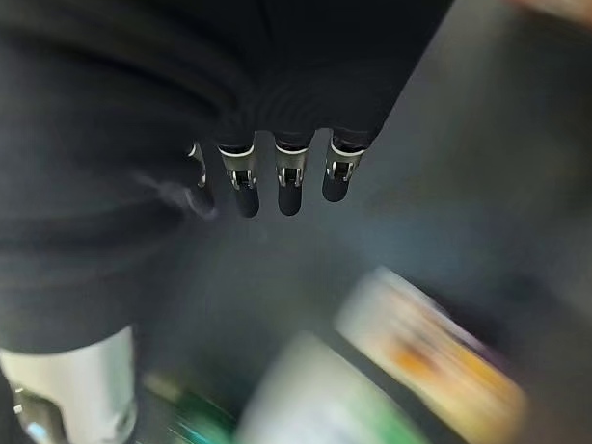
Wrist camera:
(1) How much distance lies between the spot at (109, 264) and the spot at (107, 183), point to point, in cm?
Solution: 1.7 cm
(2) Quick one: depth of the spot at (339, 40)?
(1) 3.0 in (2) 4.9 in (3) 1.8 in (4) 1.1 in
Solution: (3) 1.8 in
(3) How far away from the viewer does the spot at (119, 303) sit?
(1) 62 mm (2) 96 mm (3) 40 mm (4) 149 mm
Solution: (1) 62 mm
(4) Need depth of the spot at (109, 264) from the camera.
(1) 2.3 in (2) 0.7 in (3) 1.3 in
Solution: (1) 2.3 in
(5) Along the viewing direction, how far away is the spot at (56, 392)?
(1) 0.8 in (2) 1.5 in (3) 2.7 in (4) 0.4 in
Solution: (3) 2.7 in
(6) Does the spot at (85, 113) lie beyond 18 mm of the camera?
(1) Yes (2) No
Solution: (1) Yes
